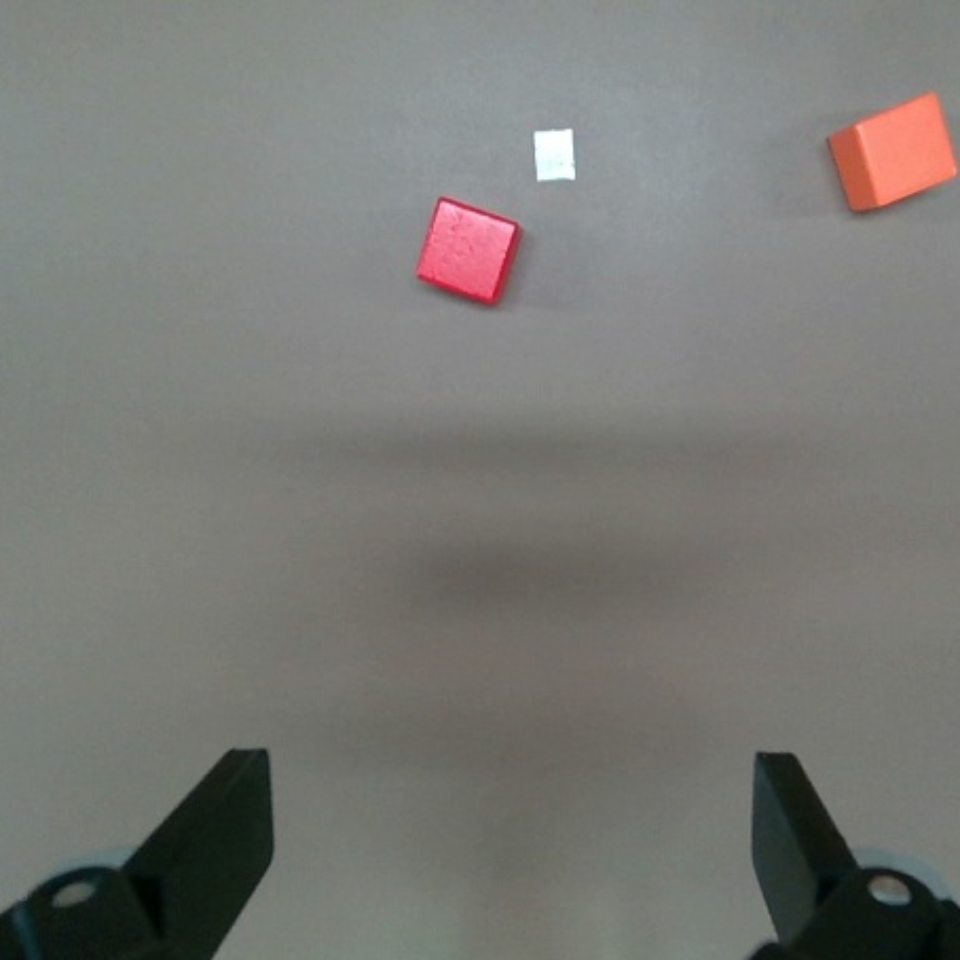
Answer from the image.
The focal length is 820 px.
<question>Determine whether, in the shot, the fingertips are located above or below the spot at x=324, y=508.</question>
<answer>below</answer>
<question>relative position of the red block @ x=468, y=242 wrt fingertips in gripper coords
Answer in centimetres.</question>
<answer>left by 4.9 cm, up by 16.3 cm, forward by 33.6 cm</answer>
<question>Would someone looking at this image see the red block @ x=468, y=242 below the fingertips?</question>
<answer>no</answer>
